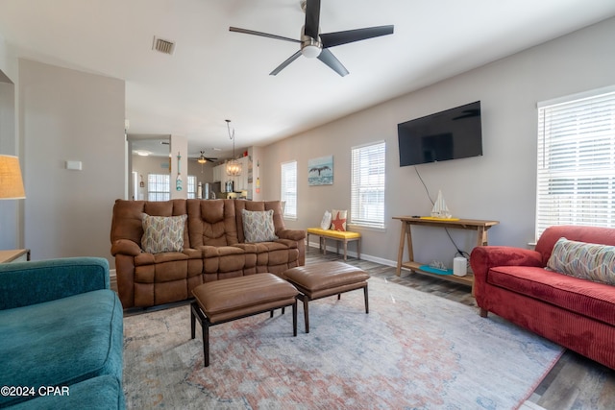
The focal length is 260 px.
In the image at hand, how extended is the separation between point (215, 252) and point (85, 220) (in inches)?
79.6

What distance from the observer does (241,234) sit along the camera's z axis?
357cm

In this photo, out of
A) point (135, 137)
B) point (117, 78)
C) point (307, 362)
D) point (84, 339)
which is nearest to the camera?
point (84, 339)

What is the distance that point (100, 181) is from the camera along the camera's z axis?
354 cm

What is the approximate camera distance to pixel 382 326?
225cm

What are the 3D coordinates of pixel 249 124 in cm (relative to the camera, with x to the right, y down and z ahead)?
(-125, -174, 570)

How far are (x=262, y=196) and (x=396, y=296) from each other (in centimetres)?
582

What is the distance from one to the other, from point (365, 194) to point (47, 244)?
457 centimetres

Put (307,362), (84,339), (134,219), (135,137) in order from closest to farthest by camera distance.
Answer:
(84,339), (307,362), (134,219), (135,137)

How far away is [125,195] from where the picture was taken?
12.5 ft

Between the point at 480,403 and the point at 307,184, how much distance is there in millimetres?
5176

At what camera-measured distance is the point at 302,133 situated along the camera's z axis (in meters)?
6.39

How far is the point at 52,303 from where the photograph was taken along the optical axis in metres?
1.41

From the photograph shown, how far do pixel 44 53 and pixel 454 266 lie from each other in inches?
209

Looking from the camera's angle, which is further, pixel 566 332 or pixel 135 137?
pixel 135 137

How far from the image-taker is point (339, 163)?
5.29 m

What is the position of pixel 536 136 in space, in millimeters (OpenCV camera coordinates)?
(2420, -721, 2793)

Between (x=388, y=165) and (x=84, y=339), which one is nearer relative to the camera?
(x=84, y=339)

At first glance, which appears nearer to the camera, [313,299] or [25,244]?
[313,299]

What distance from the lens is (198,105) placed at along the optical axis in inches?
180

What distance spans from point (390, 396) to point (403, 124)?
11.2 feet

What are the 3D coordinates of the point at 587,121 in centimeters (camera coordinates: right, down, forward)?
(266, -79, 251)

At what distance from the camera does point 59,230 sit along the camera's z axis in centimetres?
332
